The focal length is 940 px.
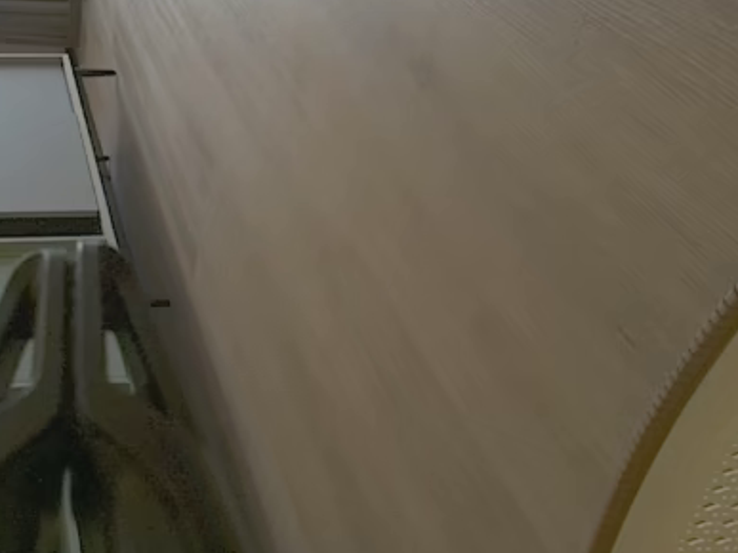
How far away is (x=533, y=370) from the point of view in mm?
958

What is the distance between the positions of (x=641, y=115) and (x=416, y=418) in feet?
1.701

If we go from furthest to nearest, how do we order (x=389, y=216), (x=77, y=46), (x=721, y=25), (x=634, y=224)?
(x=77, y=46) → (x=389, y=216) → (x=634, y=224) → (x=721, y=25)

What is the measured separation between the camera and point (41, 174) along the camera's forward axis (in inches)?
86.10

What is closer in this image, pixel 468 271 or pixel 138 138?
pixel 468 271

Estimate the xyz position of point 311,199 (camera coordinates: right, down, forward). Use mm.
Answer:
(-80, -110, 1431)

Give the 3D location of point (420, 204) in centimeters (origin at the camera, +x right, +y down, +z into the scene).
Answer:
(5.4, -8.0, 112.0)

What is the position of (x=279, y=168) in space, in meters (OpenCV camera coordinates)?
(-0.137, -0.168, 1.551)

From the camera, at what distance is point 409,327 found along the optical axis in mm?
1182

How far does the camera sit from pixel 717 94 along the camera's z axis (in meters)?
0.708

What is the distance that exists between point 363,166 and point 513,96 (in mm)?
353

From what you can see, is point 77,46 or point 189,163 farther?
point 77,46

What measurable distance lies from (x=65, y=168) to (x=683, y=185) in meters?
1.751

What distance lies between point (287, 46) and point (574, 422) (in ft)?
2.540

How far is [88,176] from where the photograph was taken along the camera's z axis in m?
2.229

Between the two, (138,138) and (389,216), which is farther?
(138,138)

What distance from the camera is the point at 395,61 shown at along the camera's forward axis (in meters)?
1.135

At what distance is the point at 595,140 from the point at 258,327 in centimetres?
98.6

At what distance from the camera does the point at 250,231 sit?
1.723m

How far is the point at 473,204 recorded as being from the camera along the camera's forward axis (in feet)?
3.341

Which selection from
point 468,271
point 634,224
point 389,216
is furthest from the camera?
point 389,216

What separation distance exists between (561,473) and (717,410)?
1.386 feet

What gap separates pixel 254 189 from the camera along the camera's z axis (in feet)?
5.507
